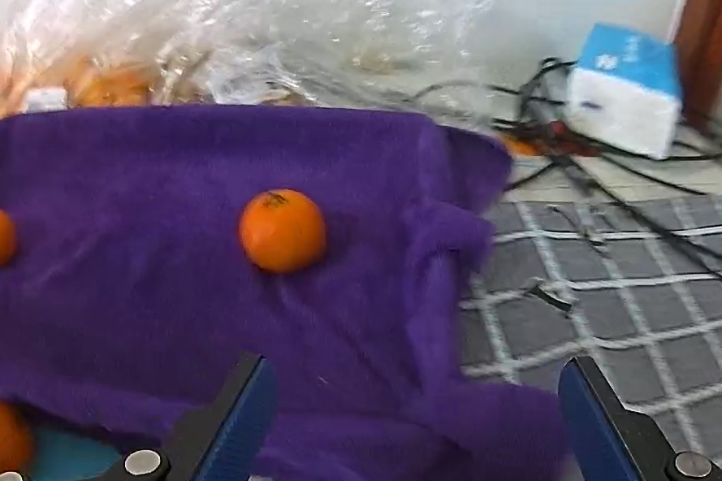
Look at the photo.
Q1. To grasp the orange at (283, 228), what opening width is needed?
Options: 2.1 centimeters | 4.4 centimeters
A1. 4.4 centimeters

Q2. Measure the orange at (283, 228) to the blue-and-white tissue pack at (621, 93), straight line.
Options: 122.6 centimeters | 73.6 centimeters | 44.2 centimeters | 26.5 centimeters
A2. 26.5 centimeters

